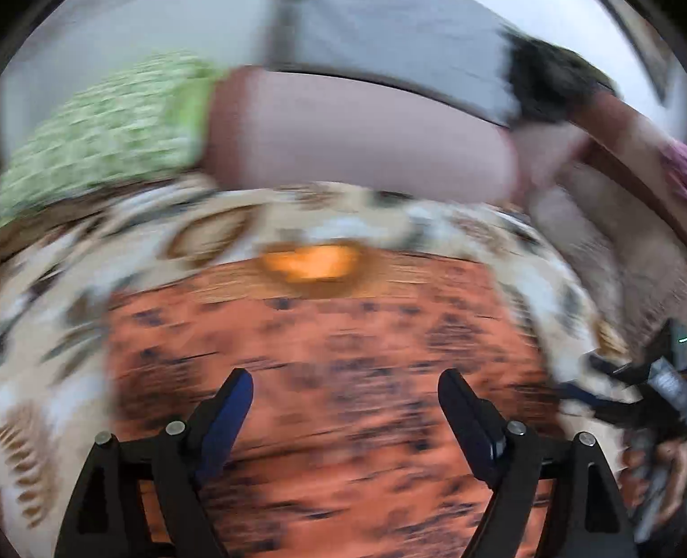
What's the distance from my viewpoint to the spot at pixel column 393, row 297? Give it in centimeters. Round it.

The distance between the lens and the spot at pixel column 393, row 297 is 32 centimeters.

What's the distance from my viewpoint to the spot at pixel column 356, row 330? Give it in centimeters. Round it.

The distance between the lens and the spot at pixel column 356, row 330 is 28 centimeters.

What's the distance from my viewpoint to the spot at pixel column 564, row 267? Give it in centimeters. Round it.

The distance between the lens and the spot at pixel column 564, row 267 is 47 centimeters.

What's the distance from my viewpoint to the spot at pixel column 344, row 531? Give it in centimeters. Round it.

The distance between the lens and the spot at pixel column 344, row 531 is 14 centimeters.

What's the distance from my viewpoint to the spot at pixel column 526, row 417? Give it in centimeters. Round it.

The distance between the lens and the spot at pixel column 526, row 417 is 23 centimeters.

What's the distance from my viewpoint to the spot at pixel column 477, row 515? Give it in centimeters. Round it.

The distance between the lens and the spot at pixel column 477, row 515 is 15 centimeters.

